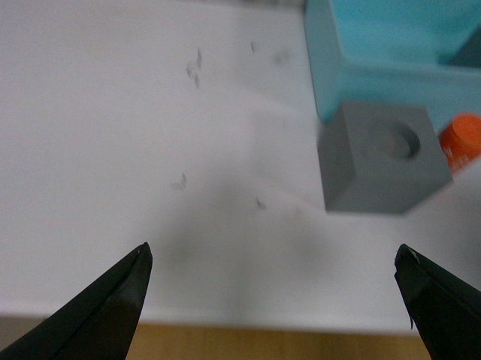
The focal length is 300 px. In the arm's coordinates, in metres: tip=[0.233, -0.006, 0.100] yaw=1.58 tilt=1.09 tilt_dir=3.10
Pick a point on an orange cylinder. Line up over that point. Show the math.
Orange cylinder: at (460, 140)
Where the gripper would land: (225, 325)
Gap right in the image ~ 0.214 m
Gap up in the image ~ 0.155 m
Image right, in the arm's axes = (cos(yaw), sin(yaw)) = (cos(1.58), sin(1.58)) = (-0.009, 1.000)
Image up, in the arm's axes = (-sin(yaw), cos(yaw)) = (-1.000, -0.009)
Move = gap right * image right + gap up * image up = 0.214 * (-0.009, 1.000) + 0.155 * (-1.000, -0.009) = (-0.157, 0.213) m
Target = tip + move = (0.233, -0.006) + (-0.157, 0.213) = (0.076, 0.207) m
Length of the move = sqrt((-0.157)**2 + 0.213**2) = 0.265 m
Lined up before moving (within 0.02 m)? 0.265 >= 0.02, so no
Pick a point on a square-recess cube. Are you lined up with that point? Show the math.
Square-recess cube: at (383, 163)
Where the gripper would land: (225, 325)
Gap right in the image ~ 0.129 m
Gap up in the image ~ 0.123 m
Image right, in the arm's axes = (cos(yaw), sin(yaw)) = (cos(1.58), sin(1.58)) = (-0.009, 1.000)
Image up, in the arm's axes = (-sin(yaw), cos(yaw)) = (-1.000, -0.009)
Move = gap right * image right + gap up * image up = 0.129 * (-0.009, 1.000) + 0.123 * (-1.000, -0.009) = (-0.124, 0.128) m
Target = tip + move = (0.233, -0.006) + (-0.124, 0.128) = (0.109, 0.122) m
Length of the move = sqrt((-0.124)**2 + 0.128**2) = 0.178 m
Lined up (within 0.02 m)? 0.178 >= 0.02, so no
